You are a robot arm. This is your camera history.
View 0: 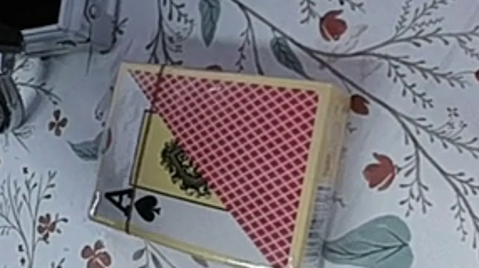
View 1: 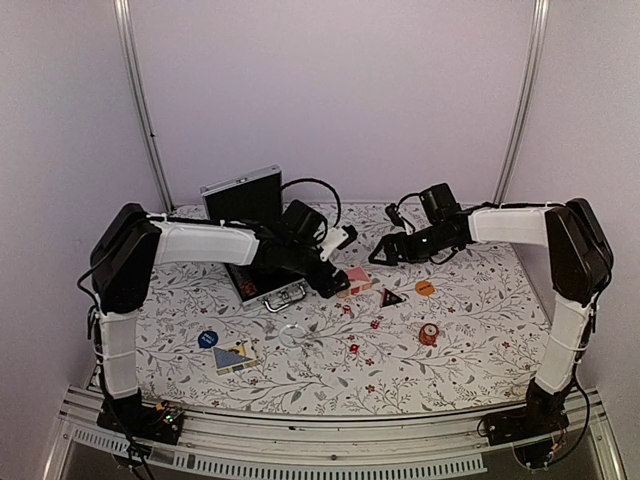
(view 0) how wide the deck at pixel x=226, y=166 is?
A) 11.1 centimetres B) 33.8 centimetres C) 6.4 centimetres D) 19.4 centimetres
C
